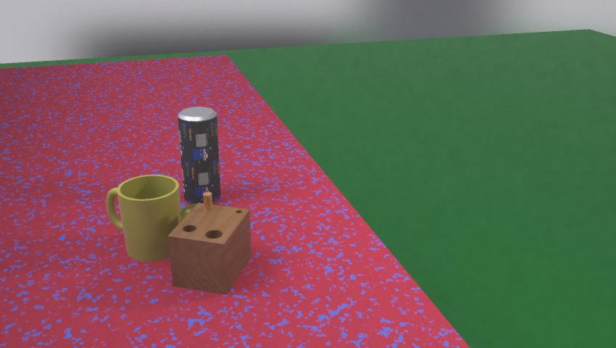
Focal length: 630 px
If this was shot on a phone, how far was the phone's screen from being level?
roughly 66°
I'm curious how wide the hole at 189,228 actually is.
roughly 16 millimetres
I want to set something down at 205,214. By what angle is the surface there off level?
roughly 1°
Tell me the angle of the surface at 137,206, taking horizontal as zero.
roughly 89°
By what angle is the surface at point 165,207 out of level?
roughly 88°
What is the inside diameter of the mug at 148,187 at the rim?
roughly 66 millimetres
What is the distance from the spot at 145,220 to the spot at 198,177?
roughly 153 millimetres
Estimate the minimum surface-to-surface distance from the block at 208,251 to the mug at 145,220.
roughly 22 millimetres
